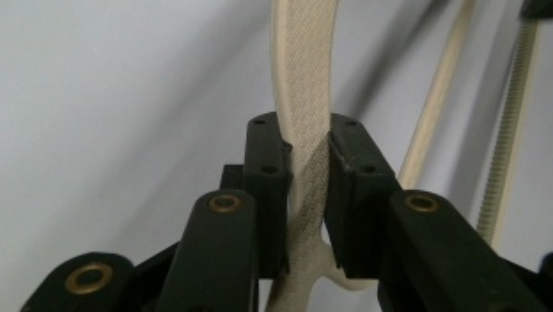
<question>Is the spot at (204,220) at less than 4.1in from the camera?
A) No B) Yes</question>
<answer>B</answer>
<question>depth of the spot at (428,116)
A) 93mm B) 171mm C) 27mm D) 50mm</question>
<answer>B</answer>
